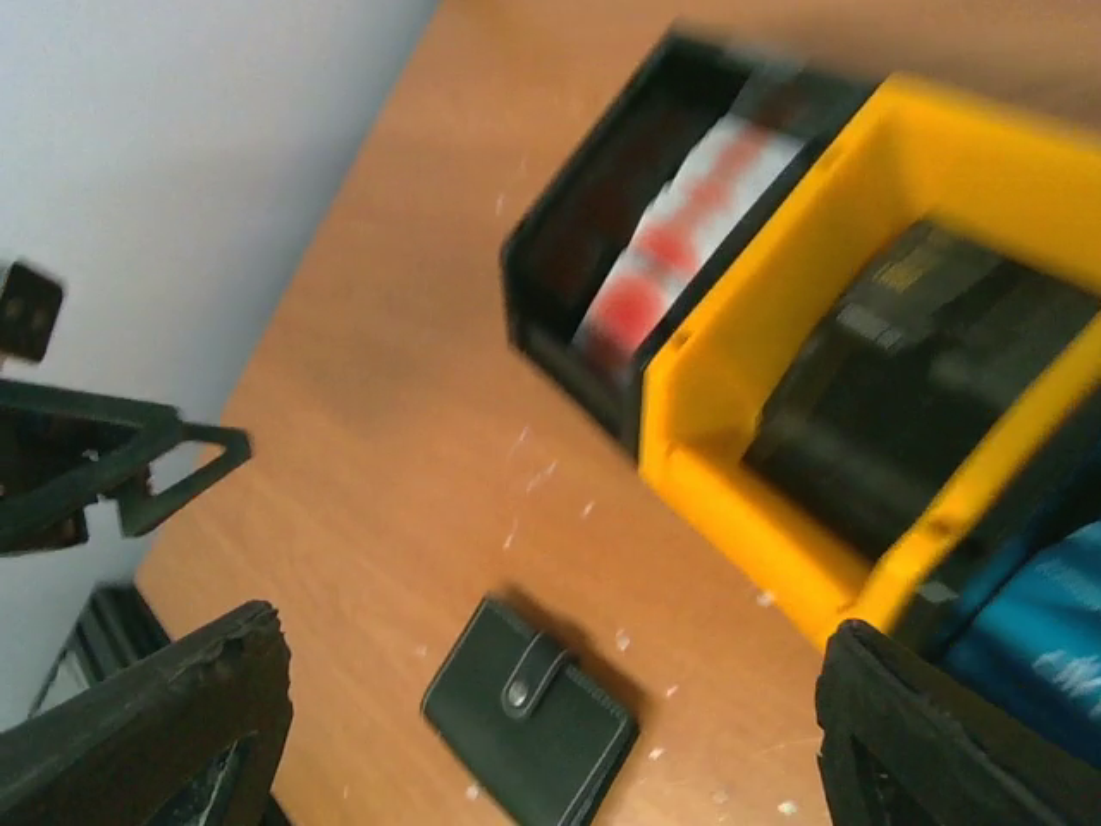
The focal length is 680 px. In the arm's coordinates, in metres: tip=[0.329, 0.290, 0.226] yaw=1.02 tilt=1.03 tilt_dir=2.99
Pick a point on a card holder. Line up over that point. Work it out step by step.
Card holder: at (541, 735)
Where the gripper would land: (865, 684)
Offset right in the image ≈ -0.140 m
Offset up in the image ≈ -0.019 m
Image right, in the arm's axes = (cos(yaw), sin(yaw)) = (cos(1.02), sin(1.02)) = (0.523, 0.852)
Image up, in the arm's axes = (-sin(yaw), cos(yaw)) = (-0.852, 0.523)
Move = offset right * image right + offset up * image up = -0.140 * (0.523, 0.852) + (-0.019) * (-0.852, 0.523) = (-0.057, -0.129) m
Target = tip + move = (0.329, 0.290) + (-0.057, -0.129) = (0.272, 0.161) m
Length of the move = sqrt((-0.057)^2 + (-0.129)^2) = 0.141 m
Lined up before the move (within 0.02 m)? 0.141 >= 0.02, so no
